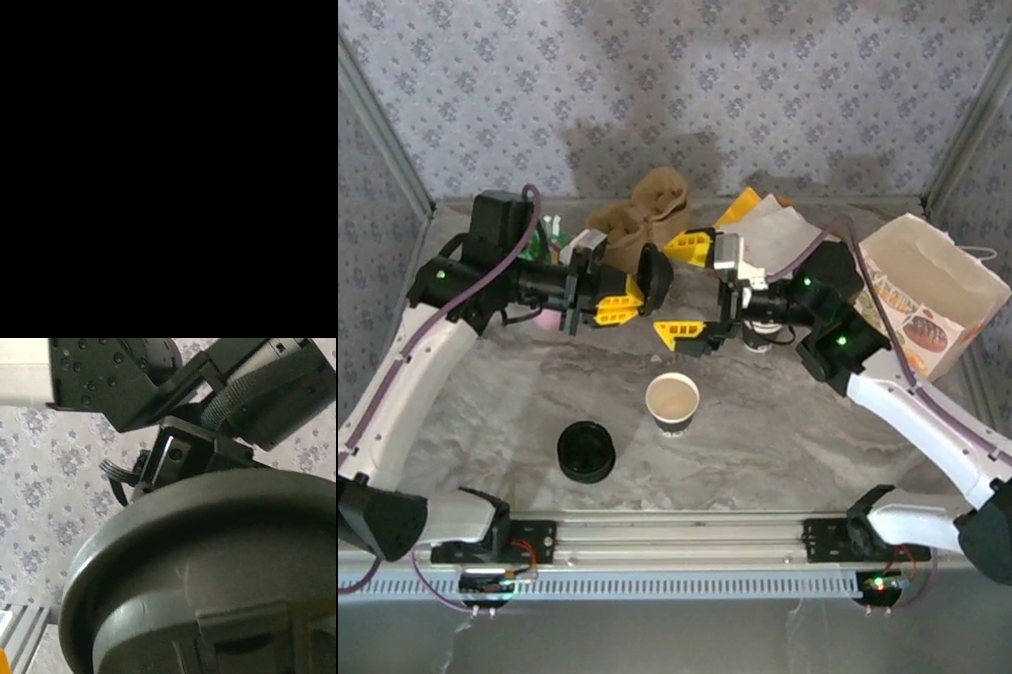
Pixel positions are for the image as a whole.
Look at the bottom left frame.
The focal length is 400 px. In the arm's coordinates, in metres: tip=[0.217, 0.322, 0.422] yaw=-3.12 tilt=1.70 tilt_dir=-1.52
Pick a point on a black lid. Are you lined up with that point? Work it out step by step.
Black lid: pixel (233, 607)
Spot straight below the gripper: (207, 665)
Error right in the picture ~ 0.000 m
Error up in the picture ~ -0.017 m, ignoring height (the point only appears above the landing spot because of the viewpoint)
Picture right, in the arm's axes = (cos(yaw), sin(yaw)) = (cos(-3.12), sin(-3.12)) = (-1.000, -0.022)
Picture up, in the arm's axes = (-sin(yaw), cos(yaw)) = (0.022, -1.000)
Move = error right * picture right + error up * picture up = 0.000 * (-1.000, -0.022) + (-0.017) * (0.022, -1.000) = (0.000, 0.017) m
Goal = tip + move = (0.217, 0.322) + (0.000, 0.017) = (0.217, 0.339) m
Distance to move = sqrt(0.000**2 + 0.017**2) = 0.017 m
Lined up (within 0.02 m)? 0.017 < 0.02, so yes
